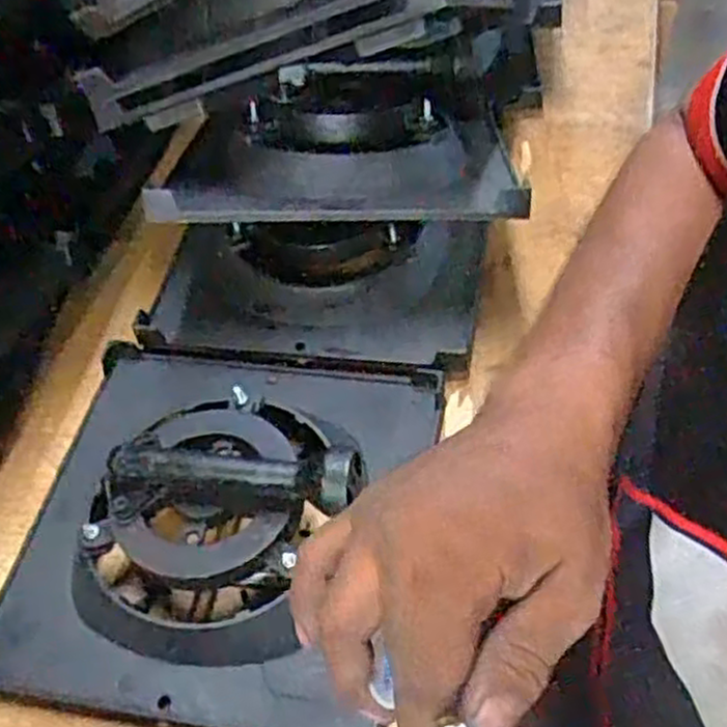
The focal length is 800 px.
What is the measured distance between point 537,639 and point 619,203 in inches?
9.33

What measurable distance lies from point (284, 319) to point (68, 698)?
349mm

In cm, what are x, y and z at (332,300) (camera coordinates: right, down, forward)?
(-2.7, -5.5, 71.9)

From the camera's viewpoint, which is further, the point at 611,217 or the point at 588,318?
the point at 611,217

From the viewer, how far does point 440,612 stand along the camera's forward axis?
244 mm

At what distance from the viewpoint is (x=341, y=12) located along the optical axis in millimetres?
573

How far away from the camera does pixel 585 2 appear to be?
3.458 ft

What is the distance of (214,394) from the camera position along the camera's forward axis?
2.298 ft

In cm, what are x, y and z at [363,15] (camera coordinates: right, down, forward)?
(0.1, -24.1, 57.7)

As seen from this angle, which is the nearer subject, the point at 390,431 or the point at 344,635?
the point at 344,635

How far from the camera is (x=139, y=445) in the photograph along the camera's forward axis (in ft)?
1.899

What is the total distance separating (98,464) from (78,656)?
0.159 meters

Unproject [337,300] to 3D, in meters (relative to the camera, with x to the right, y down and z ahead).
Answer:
(-0.022, -0.055, 0.719)

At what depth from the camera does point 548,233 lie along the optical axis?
0.779m

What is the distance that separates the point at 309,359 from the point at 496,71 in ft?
1.272

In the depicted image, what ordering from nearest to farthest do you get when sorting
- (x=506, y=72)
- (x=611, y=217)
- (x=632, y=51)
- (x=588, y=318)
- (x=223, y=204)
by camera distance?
(x=588, y=318) < (x=611, y=217) < (x=223, y=204) < (x=506, y=72) < (x=632, y=51)

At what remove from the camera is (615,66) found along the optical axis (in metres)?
0.942

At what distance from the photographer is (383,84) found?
73.2 cm

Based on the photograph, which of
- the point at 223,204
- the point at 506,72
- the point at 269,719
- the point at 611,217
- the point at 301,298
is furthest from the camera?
the point at 506,72

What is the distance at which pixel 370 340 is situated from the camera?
70.6 centimetres

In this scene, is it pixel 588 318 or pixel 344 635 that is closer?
pixel 344 635

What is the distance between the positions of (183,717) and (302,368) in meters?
0.303

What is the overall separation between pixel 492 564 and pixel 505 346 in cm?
47.0
